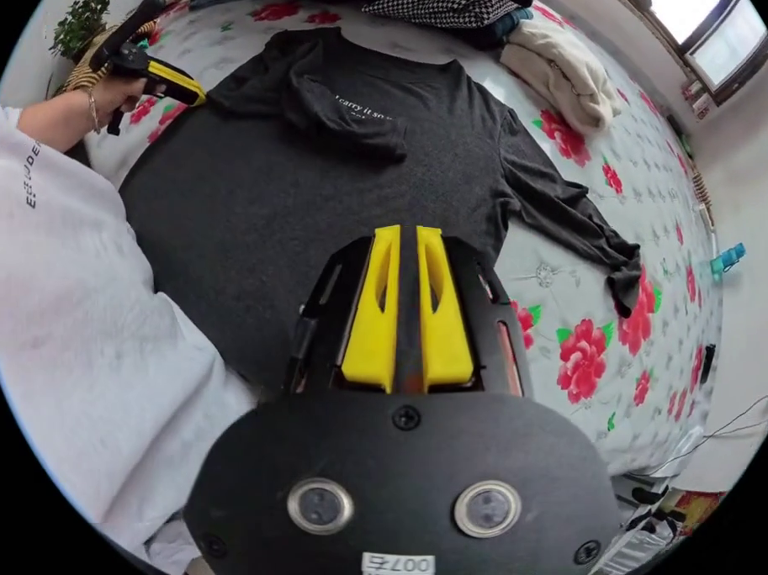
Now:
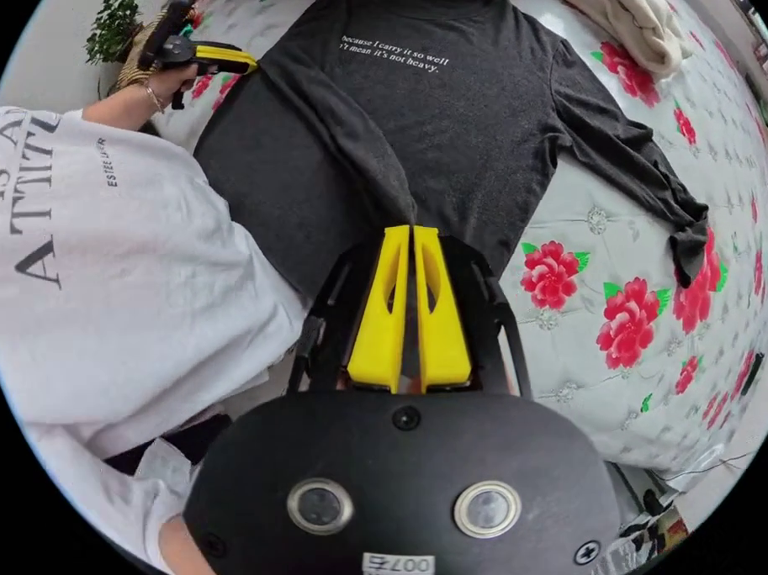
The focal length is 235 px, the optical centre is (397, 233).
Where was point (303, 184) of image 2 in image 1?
[245, 245]
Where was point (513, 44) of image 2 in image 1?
[466, 113]
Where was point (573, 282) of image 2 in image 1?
[529, 335]
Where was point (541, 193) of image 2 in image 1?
[495, 256]
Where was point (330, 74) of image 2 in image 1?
[284, 122]
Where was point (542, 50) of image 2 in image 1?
[492, 119]
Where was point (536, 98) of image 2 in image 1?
[487, 165]
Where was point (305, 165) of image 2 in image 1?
[249, 223]
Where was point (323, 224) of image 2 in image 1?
[270, 295]
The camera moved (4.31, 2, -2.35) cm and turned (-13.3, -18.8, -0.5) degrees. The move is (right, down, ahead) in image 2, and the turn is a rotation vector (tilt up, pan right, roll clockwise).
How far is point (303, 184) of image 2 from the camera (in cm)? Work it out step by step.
Same point in image 1: (245, 245)
Lens distortion: too large to triangulate
Estimated depth ≈ 32.8 cm
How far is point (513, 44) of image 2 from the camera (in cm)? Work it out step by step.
Same point in image 1: (466, 113)
Lens distortion: too large to triangulate
Estimated depth ≈ 29.2 cm
